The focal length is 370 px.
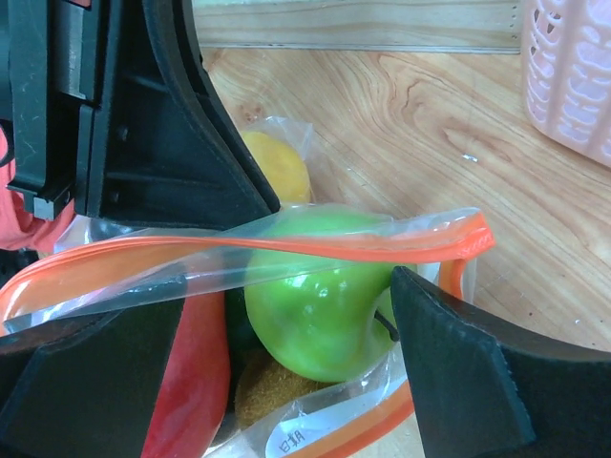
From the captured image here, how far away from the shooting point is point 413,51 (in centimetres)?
27.3

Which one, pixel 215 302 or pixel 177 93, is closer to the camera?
pixel 177 93

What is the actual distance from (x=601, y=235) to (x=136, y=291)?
0.741 ft

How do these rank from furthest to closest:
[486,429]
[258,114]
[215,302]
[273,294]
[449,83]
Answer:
[258,114]
[449,83]
[215,302]
[273,294]
[486,429]

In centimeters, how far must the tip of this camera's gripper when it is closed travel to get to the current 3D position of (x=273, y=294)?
1.0

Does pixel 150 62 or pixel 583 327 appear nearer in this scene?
pixel 150 62

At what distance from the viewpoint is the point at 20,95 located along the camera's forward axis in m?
0.118

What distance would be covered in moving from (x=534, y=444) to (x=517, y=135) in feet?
0.688

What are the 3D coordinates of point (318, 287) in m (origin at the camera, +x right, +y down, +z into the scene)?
(0.006, 0.023, 0.143)

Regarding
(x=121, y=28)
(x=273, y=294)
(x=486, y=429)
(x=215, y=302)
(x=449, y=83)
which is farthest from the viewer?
(x=449, y=83)

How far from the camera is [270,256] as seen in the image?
138mm

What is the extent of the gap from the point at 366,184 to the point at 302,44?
0.145m

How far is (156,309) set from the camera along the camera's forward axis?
0.121m

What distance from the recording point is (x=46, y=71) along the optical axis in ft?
0.378

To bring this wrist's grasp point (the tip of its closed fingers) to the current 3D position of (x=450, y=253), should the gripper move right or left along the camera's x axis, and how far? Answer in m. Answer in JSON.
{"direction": "right", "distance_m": 0.057}

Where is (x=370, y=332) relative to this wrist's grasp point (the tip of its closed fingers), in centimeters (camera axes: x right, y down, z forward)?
(3.5, 2.5, 0.7)

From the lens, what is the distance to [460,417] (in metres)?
0.086

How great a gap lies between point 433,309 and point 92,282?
108mm

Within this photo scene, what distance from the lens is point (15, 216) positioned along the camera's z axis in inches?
13.88

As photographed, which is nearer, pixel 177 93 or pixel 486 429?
pixel 486 429

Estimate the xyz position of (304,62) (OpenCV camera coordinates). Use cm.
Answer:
(0.1, -14.1, 31.7)

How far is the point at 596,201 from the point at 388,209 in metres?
0.114

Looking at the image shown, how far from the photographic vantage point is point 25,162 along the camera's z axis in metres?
0.131

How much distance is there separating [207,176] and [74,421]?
105 millimetres

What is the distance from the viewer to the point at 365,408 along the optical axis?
0.525 feet

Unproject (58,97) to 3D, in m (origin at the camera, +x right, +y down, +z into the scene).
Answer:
(-0.083, -0.044, 0.125)

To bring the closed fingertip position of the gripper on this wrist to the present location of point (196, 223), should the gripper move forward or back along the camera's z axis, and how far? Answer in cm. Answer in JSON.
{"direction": "forward", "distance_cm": 2.6}
